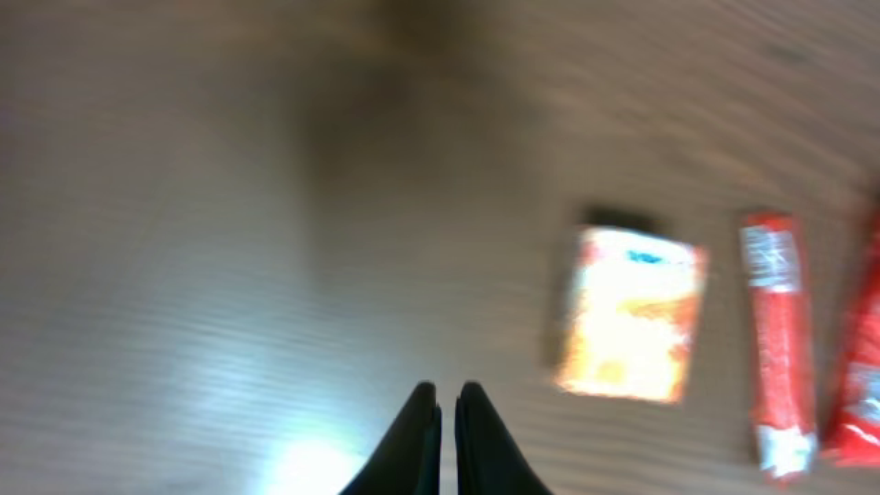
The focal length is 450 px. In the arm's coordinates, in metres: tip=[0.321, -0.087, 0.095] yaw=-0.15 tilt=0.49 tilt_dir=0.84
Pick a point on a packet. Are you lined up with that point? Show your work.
Packet: pixel (640, 272)
Where the gripper would land: (372, 312)
Offset right in the picture: about 0.119 m
Offset up in the picture: about 0.018 m
Picture right, in the arm's axes = (cos(yaw), sin(yaw)) = (cos(-0.15), sin(-0.15)) = (0.989, -0.149)
Picture up, in the arm's axes = (-sin(yaw), cos(yaw)) = (0.149, 0.989)
Move = offset right * picture right + offset up * picture up = 0.119 * (0.989, -0.149) + 0.018 * (0.149, 0.989) = (0.120, 0.000) m
New position = tip + move = (0.321, -0.087) + (0.120, 0.000) = (0.441, -0.087) m
Length of the move = sqrt(0.120^2 + 0.000^2) = 0.120 m
Lined up (within 0.02 m)? 0.120 >= 0.02, so no
